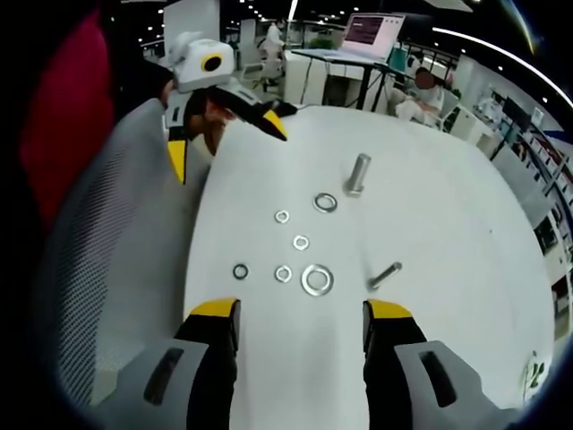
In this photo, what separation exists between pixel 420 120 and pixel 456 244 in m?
1.91

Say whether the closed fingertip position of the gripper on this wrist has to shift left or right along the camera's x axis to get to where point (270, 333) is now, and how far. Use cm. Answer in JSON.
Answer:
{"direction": "left", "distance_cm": 2.7}

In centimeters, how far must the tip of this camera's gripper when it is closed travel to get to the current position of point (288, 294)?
6.8

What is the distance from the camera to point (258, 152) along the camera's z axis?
0.33 meters

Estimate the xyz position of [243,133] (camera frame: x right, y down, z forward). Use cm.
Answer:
(-11.1, -18.9, 37.8)

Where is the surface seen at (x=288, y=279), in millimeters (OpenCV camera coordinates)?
(-5, 65, 200)

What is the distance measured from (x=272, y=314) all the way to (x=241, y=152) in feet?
0.92

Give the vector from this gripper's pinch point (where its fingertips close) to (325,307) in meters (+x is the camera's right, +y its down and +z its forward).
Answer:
(0.030, 0.032, 0.058)

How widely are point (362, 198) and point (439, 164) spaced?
0.33 meters

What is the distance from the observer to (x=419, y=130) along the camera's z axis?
1.667 ft

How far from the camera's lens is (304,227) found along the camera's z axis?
0.24 metres

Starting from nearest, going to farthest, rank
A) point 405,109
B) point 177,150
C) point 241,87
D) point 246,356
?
point 246,356
point 177,150
point 241,87
point 405,109

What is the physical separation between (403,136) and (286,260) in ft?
1.61

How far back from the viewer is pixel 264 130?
0.25 metres

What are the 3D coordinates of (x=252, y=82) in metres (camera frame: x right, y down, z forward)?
(-0.615, -2.067, 2.302)

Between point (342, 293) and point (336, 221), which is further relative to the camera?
point (336, 221)

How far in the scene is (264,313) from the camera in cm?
17.7

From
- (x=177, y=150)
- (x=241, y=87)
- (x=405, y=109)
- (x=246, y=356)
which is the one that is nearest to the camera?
(x=246, y=356)

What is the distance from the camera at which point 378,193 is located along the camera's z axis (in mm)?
289

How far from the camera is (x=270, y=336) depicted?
0.16 metres

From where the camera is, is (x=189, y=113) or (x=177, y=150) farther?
(x=189, y=113)

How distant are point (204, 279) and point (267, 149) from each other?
25.6 centimetres

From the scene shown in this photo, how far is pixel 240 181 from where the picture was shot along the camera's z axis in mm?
286

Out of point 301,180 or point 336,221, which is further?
point 301,180

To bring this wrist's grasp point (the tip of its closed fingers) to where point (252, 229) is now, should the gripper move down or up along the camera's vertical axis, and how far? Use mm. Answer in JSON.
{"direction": "up", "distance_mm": 48}

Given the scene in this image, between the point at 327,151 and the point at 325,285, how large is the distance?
254mm

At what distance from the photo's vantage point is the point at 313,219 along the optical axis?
0.819 ft
